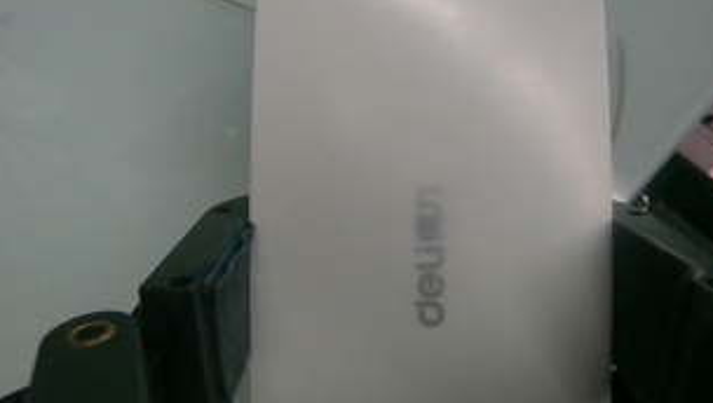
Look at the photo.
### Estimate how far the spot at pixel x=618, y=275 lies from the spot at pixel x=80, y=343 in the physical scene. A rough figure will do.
3in.

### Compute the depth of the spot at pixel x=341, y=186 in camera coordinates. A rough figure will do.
4in.

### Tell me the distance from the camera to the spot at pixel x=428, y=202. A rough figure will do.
3in.

